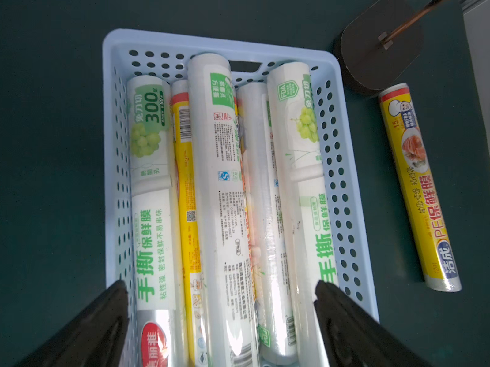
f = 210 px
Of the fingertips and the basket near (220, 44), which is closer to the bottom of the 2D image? the fingertips
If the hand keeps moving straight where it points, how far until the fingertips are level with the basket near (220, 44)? around 0.182 m
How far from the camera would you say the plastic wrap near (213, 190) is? around 0.189 m
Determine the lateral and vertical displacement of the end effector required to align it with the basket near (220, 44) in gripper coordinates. left by 0.005 m; up by 0.107 m
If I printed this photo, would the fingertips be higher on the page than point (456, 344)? yep
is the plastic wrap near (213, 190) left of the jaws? yep
